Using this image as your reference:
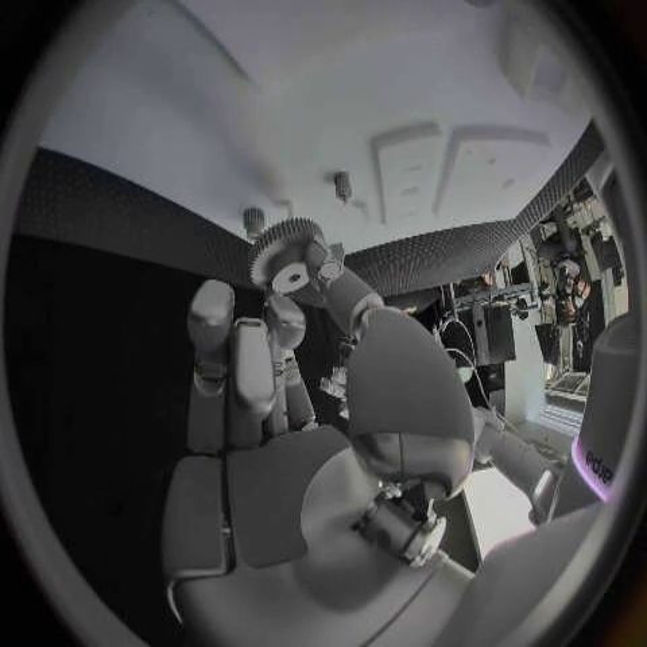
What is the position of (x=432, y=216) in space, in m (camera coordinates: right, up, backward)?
(0.145, 0.110, -0.190)

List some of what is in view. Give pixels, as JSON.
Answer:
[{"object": "small toothed gear", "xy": [287, 258]}]

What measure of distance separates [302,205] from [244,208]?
0.057m

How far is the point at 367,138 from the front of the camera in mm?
101

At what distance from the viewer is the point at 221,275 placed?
0.305 m

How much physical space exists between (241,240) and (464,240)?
37.2 cm

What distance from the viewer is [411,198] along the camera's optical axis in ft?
0.514

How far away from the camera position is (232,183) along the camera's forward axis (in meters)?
0.125

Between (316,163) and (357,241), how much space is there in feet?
0.472

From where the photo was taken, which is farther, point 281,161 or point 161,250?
point 161,250

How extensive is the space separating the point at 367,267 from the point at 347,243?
131 mm

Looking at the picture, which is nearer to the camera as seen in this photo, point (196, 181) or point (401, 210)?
point (196, 181)

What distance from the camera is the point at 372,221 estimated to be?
0.675 ft

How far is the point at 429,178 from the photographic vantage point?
0.129 meters

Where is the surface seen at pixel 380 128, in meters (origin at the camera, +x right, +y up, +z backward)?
(0.043, 0.107, -0.093)

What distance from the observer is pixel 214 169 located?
10.6cm

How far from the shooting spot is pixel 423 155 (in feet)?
0.347

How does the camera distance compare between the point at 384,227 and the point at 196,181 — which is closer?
the point at 196,181
